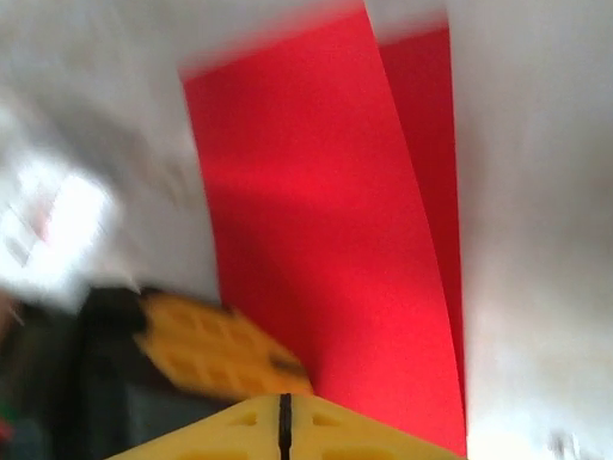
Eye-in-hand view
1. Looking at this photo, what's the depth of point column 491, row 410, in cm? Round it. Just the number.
14
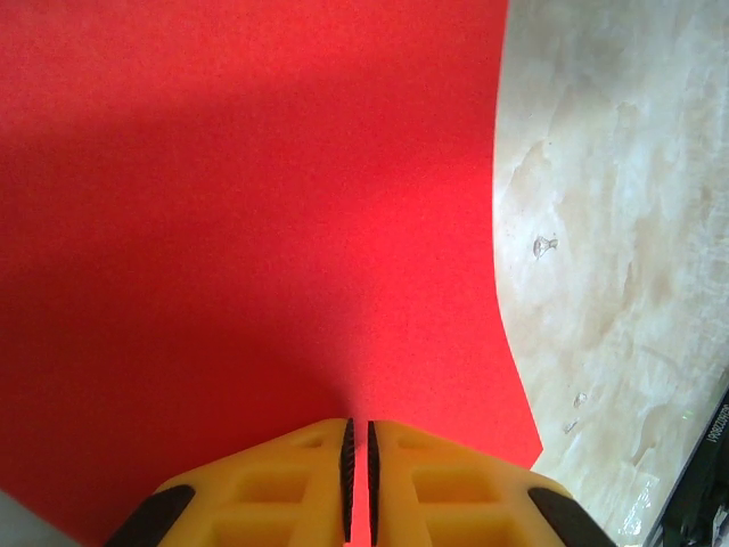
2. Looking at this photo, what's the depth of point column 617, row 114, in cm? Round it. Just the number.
16
